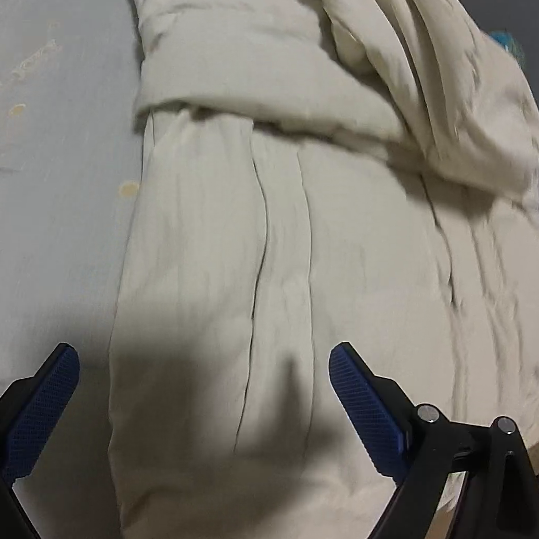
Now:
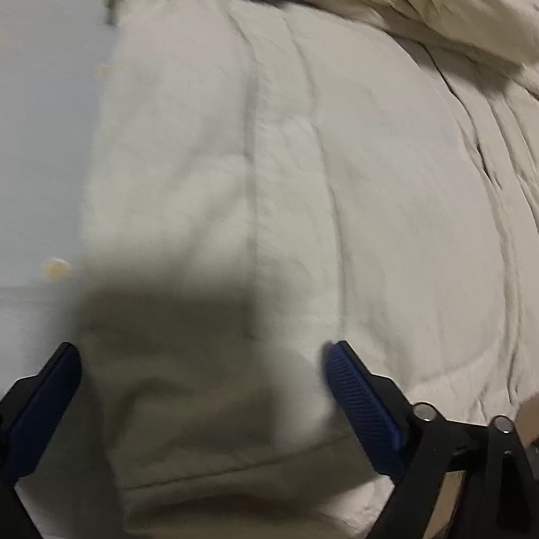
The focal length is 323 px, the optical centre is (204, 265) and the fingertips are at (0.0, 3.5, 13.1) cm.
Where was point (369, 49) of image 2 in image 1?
[369, 192]
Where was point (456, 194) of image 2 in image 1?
[420, 335]
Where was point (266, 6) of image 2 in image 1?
[284, 142]
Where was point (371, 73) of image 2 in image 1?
[365, 219]
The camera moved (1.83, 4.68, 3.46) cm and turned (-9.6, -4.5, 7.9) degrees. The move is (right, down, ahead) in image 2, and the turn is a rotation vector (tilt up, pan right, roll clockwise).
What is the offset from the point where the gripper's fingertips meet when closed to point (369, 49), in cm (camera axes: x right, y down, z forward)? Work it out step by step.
Match in image 1: (369, 192)
Lens distortion: too large to triangulate
Depth by eye ≈ 18.6 cm
Right of the camera ≈ 13.0 cm
Down from the camera ≈ -16.9 cm
From the fingertips = (right, down, depth) - fingertips = (13.0, -16.9, 18.6) - (0.0, 3.5, 13.1) = (13.0, -20.4, 5.5) cm
Between the fingers? no
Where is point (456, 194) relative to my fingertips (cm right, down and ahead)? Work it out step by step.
Match in image 1: (420, 335)
Lens distortion: too large to triangulate
Depth by eye ≈ 17.9 cm
Right of the camera ≈ 18.5 cm
Down from the camera ≈ -5.2 cm
From the fingertips = (right, down, depth) - fingertips = (18.5, -5.2, 17.9) - (0.0, 3.5, 13.1) = (18.5, -8.7, 4.8) cm
Between the fingers? no
